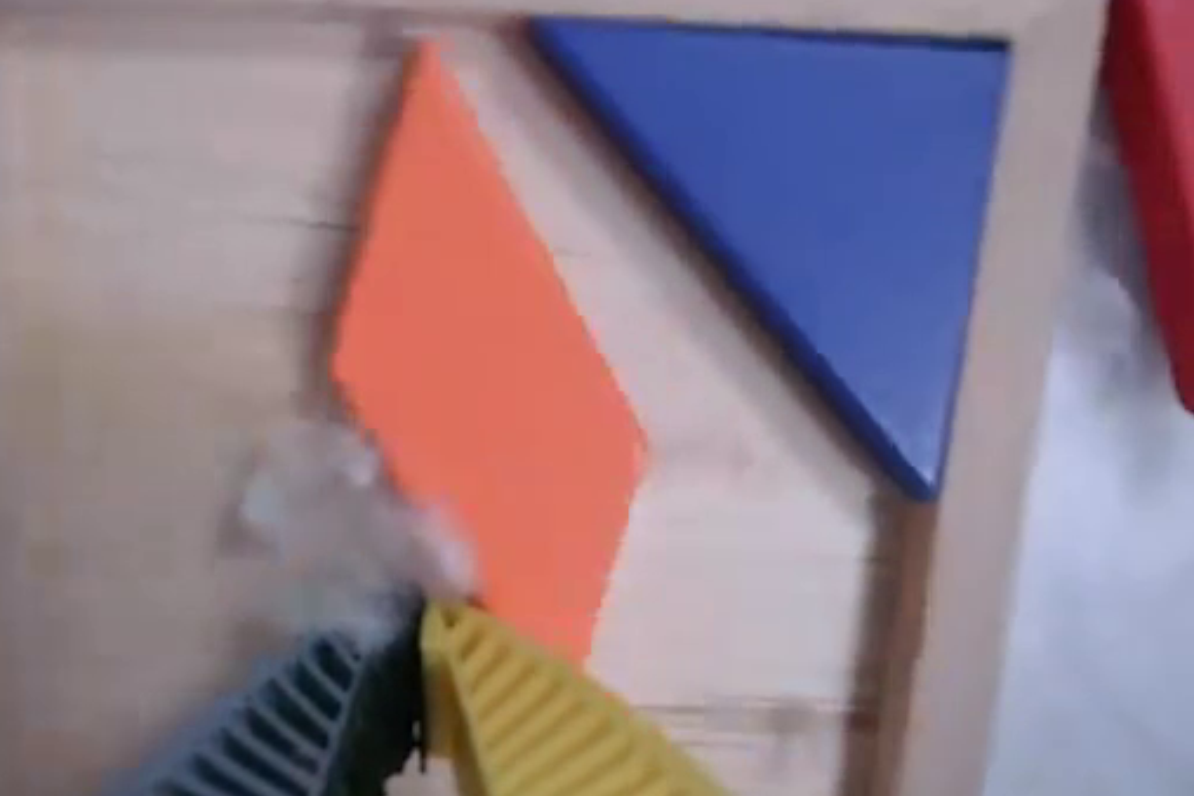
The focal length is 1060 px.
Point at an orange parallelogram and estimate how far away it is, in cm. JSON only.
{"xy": [483, 415], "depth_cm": 11.6}
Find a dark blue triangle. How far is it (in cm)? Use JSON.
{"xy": [799, 196], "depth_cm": 11.0}
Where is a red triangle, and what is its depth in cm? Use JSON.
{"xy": [1164, 100], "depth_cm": 10.8}
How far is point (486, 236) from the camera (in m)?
0.112
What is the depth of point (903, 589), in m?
0.123
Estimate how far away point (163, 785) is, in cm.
9.3
